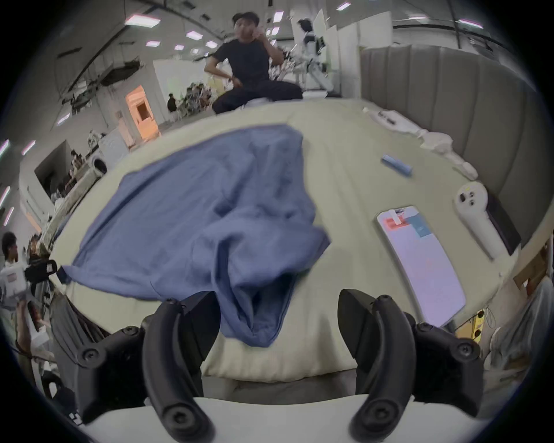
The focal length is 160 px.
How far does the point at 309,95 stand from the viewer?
185.0 cm

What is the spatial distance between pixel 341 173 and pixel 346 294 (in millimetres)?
202

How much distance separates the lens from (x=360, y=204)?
0.204m

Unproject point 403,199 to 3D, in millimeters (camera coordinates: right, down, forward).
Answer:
(190, -34, 197)

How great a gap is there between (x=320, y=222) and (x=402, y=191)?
15.2 cm

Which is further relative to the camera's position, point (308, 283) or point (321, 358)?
point (308, 283)

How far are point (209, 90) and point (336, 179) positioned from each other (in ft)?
23.900

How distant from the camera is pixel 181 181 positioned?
32.4 centimetres

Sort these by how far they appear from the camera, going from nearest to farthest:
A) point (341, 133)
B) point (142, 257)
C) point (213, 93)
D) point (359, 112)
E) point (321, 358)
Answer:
point (321, 358)
point (142, 257)
point (341, 133)
point (359, 112)
point (213, 93)

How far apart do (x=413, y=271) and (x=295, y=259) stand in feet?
0.420

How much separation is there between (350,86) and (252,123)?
3584mm

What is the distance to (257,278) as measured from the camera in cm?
15.2

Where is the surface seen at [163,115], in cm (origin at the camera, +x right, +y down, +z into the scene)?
(-460.9, -433.0, 467.9)

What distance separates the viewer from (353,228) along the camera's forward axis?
0.594 ft

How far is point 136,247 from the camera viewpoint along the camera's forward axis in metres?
0.207

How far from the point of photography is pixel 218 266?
16.7 cm

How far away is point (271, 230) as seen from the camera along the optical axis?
0.592 ft

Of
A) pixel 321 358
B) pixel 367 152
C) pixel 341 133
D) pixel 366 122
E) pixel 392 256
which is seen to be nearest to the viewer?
pixel 321 358

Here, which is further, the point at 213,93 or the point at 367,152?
the point at 213,93

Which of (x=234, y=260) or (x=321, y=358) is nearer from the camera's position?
(x=321, y=358)

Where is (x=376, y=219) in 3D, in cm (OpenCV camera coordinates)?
(12.4, -0.3, 18.1)

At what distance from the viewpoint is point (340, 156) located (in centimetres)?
28.8

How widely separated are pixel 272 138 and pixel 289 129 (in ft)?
0.221
